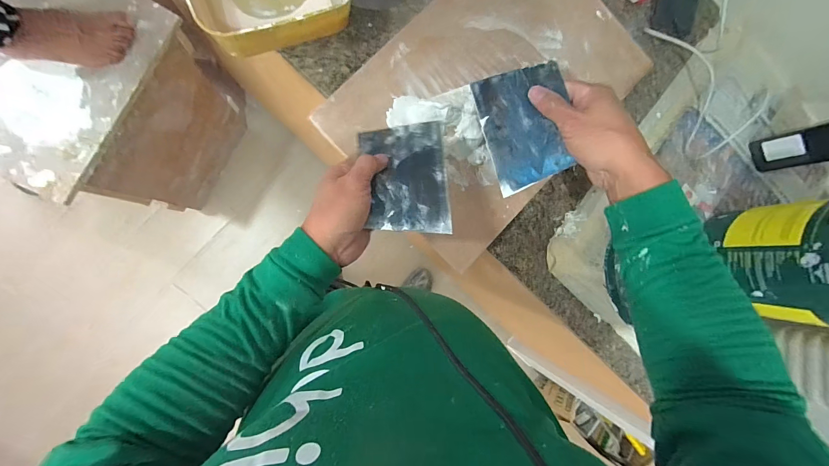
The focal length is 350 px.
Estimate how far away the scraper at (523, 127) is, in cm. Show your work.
Edges: (512, 70), (544, 180)
Real size ≈ 13.3 cm
Size in pixels = √((544 − 512)² + (180 − 70)²) = 115 px
Depth = focal length × real size / size in pixels = 350 × 13.3 / 115 = 40.5 cm
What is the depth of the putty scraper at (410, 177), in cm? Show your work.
Edges: (406, 124), (406, 231)
Real size ≈ 12.0 cm
Size in pixels = 231 − 124 = 107 px
Depth = focal length × real size / size in pixels = 350 × 12.0 / 107 = 39.3 cm
